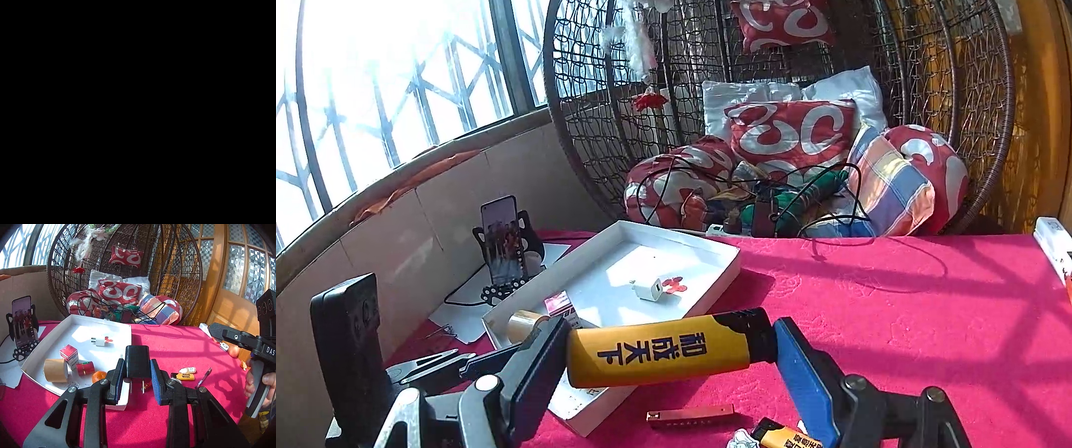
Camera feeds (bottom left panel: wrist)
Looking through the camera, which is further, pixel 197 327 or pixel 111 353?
pixel 197 327

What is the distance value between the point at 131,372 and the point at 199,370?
1.057ft

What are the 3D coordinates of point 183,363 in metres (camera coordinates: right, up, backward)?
(0.164, -0.093, -0.339)

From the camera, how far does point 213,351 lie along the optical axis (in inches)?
17.75

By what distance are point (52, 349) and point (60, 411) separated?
0.282 m

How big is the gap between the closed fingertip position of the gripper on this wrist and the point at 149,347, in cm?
25.1

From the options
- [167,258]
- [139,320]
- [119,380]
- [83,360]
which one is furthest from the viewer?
[167,258]

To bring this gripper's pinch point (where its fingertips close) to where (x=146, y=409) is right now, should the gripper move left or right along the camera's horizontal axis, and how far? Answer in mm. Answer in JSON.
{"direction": "right", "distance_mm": 22}

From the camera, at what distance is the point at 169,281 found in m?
0.860

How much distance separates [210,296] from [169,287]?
382 millimetres

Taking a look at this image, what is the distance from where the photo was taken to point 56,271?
351 mm

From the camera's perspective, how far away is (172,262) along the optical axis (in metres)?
0.827

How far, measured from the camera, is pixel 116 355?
0.305 meters

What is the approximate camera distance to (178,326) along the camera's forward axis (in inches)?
24.05

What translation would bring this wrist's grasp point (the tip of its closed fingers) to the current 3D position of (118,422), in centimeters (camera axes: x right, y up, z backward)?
(-3.3, -12.8, -1.8)

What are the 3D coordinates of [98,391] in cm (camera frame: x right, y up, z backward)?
(-2.8, -4.0, -6.6)

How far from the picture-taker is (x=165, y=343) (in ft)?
1.390

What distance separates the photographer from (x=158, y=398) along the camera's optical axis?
0.221 ft

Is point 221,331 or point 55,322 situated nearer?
point 221,331

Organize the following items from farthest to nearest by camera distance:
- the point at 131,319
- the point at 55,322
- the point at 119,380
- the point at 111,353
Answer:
1. the point at 131,319
2. the point at 55,322
3. the point at 111,353
4. the point at 119,380

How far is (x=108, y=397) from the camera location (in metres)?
0.067

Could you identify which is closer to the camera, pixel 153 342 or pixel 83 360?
pixel 83 360

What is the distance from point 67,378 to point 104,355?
12.8cm

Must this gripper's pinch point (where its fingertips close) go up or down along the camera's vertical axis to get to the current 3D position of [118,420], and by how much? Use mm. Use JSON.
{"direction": "down", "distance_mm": 125}

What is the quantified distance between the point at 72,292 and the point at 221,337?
2.560 feet

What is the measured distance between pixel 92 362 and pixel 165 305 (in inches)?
21.99

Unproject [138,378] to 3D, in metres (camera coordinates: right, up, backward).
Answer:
(0.002, -0.043, -0.104)
